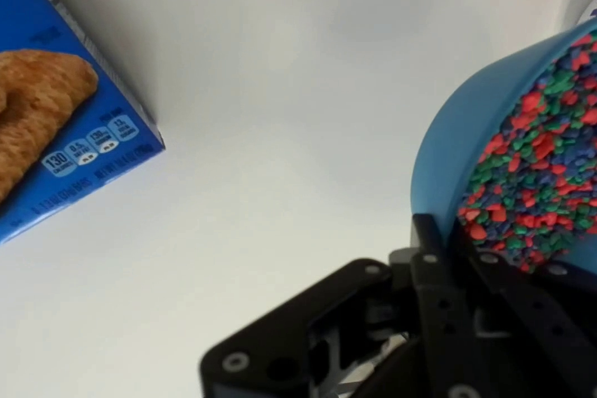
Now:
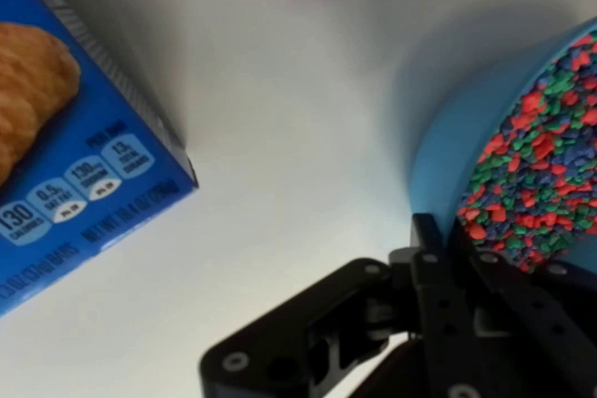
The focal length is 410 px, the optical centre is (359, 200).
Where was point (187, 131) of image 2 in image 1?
[158, 113]
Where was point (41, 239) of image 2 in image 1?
[70, 174]
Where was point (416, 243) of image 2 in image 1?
on the gripper
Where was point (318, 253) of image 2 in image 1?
[251, 202]
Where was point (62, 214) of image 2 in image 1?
[83, 160]
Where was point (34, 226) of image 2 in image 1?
[67, 166]
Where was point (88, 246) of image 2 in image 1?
[97, 180]
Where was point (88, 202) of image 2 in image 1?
[99, 154]
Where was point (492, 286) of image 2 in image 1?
on the gripper
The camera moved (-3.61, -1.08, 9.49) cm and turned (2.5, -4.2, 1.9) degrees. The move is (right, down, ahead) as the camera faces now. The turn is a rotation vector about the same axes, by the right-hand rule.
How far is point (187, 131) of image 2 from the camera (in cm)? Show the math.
Match in image 1: (158, 113)
Lens distortion: small
Corrected for the turn = (158, 113) rotated by (-2.5, 4.2, -1.9) degrees = (193, 140)
Disparity in y = 140 − 131 = 9 px, too small to triangulate
Estimated depth ≈ 16.3 cm
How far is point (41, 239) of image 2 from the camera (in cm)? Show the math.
Match in image 1: (70, 174)
Lens distortion: small
Corrected for the turn = (70, 174) rotated by (-2.5, 4.2, -1.9) degrees = (113, 201)
Disparity in x = 113 − 41 = 72 px
Pixels from centre = 113 − 359 = -246 px
Depth = (focal length × move right − pixels from centre × move ahead) / disparity = (410 × (-3.61) − (-246) × 9.49) / 72 = (-1480.1 − (-2334.54)) / 72 = 854.44 / 72 = 11.9 cm
